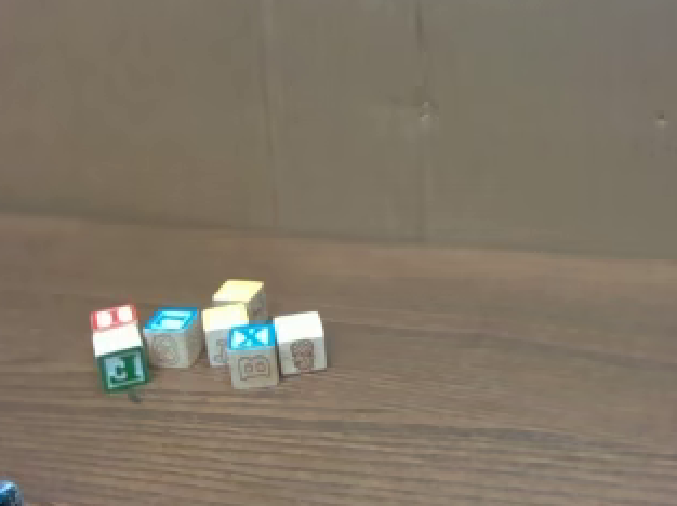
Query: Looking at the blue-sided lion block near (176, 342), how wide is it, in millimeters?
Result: It's about 39mm across.
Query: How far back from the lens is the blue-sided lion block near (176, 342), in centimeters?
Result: Close to 47.3cm.
